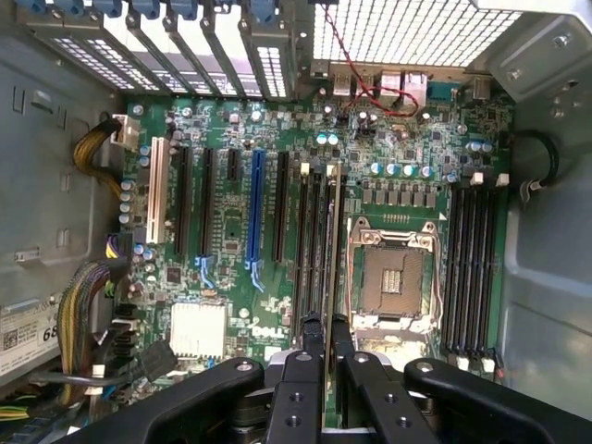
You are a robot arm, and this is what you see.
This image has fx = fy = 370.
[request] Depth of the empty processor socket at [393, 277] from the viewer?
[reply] 299 millimeters.
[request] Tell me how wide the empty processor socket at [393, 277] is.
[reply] 49 millimeters.
